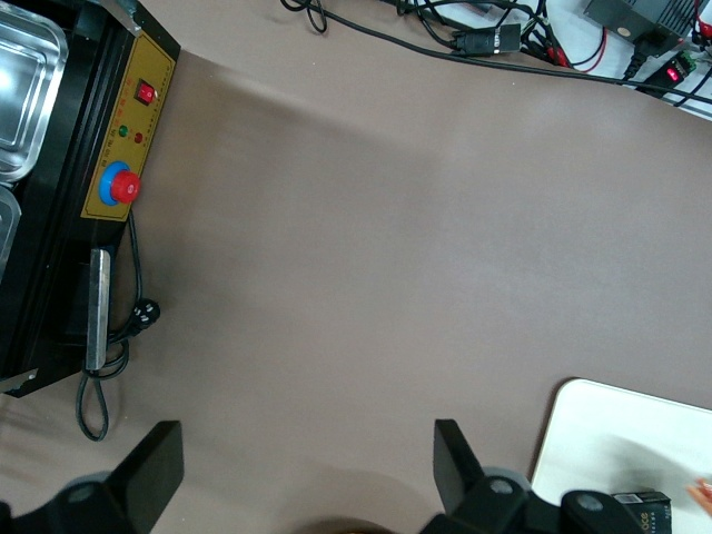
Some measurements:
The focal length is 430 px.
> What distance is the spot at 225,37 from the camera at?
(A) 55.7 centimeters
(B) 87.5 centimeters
(A) 55.7 centimeters
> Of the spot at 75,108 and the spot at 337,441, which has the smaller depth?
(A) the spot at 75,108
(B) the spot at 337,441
(A) the spot at 75,108
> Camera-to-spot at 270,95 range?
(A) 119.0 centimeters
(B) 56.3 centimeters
(B) 56.3 centimeters
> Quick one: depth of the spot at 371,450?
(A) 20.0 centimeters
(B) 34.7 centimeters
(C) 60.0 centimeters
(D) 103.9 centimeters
(C) 60.0 centimeters
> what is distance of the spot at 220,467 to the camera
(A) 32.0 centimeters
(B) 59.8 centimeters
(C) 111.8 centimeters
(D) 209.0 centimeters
(B) 59.8 centimeters
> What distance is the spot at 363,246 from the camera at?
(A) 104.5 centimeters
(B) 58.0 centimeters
(B) 58.0 centimeters
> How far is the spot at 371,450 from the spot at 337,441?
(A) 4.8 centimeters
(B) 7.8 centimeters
(A) 4.8 centimeters
